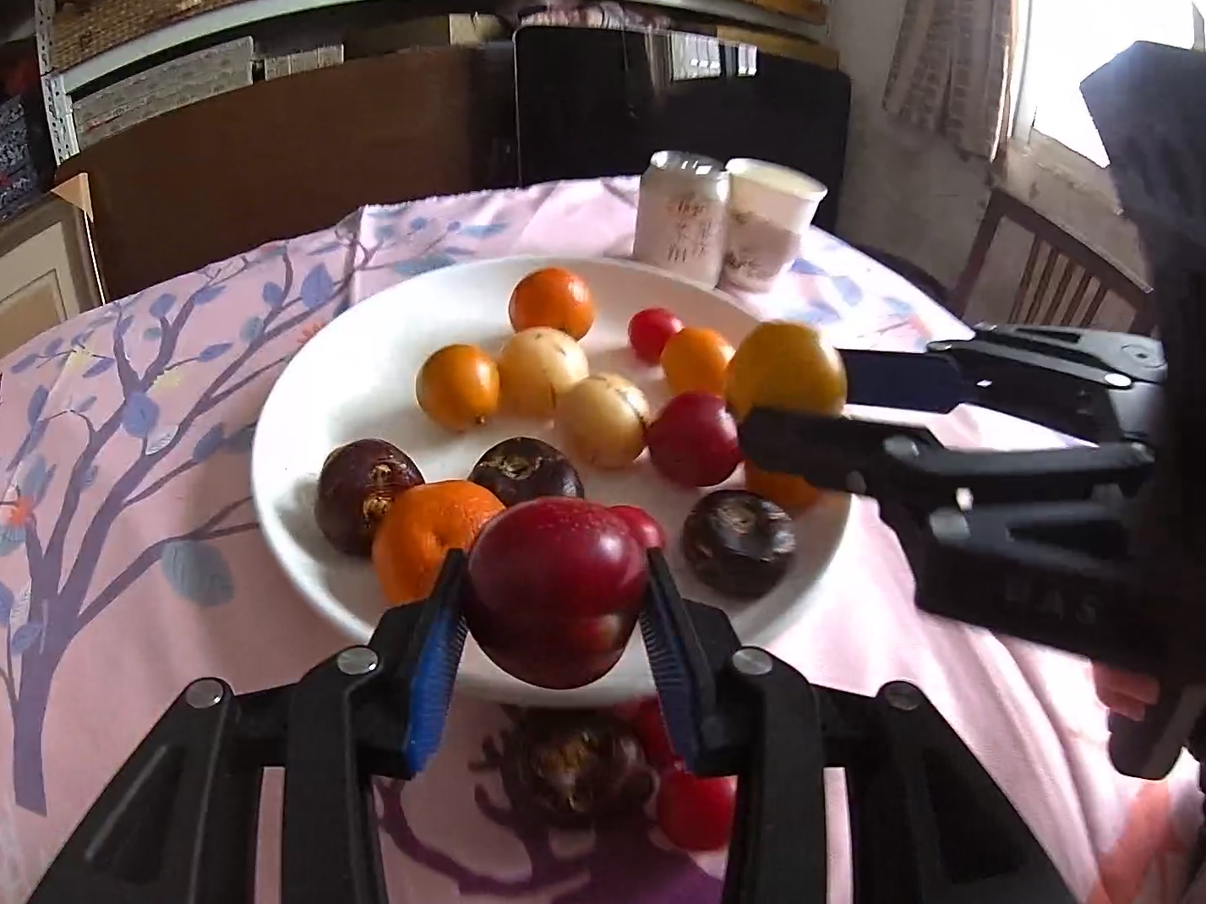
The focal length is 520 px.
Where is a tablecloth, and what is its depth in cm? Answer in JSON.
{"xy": [137, 640], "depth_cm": 14.8}
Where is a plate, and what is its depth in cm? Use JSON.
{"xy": [281, 421], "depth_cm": 20.2}
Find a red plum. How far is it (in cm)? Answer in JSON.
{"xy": [552, 585], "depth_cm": 9.2}
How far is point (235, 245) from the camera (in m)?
0.822
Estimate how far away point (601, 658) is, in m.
0.098
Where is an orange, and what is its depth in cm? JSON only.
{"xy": [424, 534], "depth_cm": 14.4}
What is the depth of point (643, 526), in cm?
16.8
